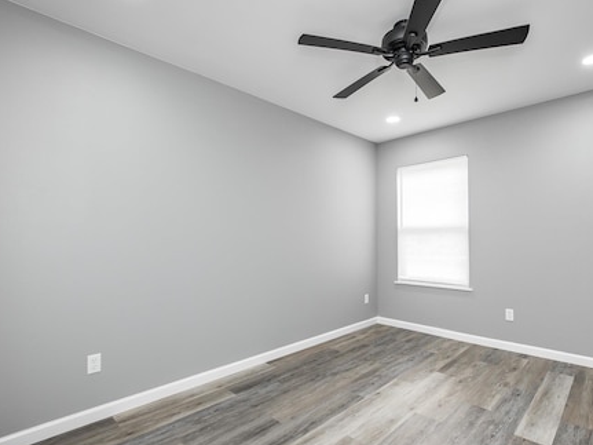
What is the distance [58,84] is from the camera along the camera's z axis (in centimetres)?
225

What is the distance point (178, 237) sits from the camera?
2.66 m

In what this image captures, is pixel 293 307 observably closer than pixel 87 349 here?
No

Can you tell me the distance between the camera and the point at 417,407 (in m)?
2.16

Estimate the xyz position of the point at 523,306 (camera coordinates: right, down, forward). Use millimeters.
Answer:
(2357, 871, 3102)

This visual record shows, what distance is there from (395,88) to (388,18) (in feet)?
3.02

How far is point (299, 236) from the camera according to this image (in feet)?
11.6

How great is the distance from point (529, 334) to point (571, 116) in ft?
7.05

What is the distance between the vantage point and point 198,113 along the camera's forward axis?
9.40ft

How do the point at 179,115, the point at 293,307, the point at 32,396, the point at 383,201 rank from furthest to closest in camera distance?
the point at 383,201 → the point at 293,307 → the point at 179,115 → the point at 32,396

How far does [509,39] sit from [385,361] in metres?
2.68

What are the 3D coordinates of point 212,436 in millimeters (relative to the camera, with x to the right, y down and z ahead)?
(-504, 1321, 1973)

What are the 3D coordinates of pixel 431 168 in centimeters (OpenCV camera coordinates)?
(172, -66, 403)

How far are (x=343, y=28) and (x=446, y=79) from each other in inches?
43.2

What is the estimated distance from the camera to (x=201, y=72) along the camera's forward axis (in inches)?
113

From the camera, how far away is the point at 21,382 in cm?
198

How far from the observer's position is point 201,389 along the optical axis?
2.60 meters

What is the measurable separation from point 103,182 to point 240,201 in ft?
3.46

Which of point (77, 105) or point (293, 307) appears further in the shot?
point (293, 307)

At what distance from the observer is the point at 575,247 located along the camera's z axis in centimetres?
283

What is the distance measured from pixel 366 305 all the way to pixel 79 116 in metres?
3.57

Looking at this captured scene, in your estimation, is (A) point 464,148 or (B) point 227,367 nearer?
(B) point 227,367

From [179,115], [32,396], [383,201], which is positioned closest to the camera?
[32,396]
